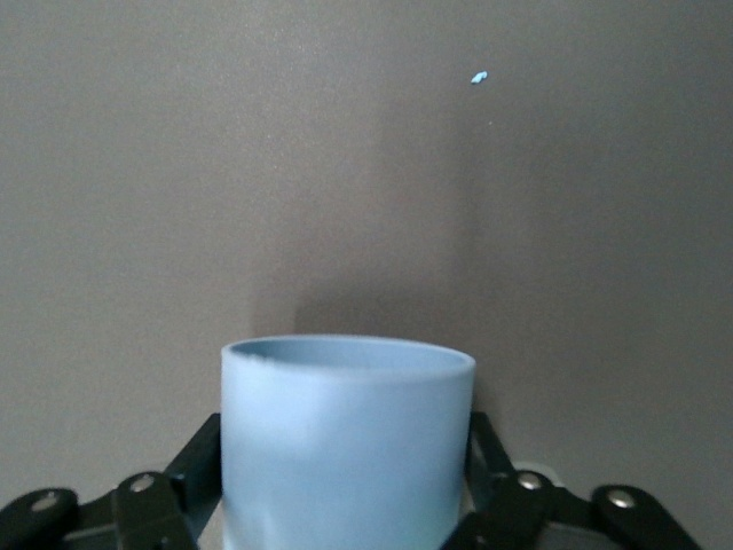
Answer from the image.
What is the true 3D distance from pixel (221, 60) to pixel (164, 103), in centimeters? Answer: 3.2 centimeters
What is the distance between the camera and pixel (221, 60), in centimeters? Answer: 19.8 centimeters
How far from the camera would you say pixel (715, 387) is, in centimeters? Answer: 17.2 centimeters
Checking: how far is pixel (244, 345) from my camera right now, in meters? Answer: 0.154 meters
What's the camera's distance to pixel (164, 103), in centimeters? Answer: 19.7 centimeters
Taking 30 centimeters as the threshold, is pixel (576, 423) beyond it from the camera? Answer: no
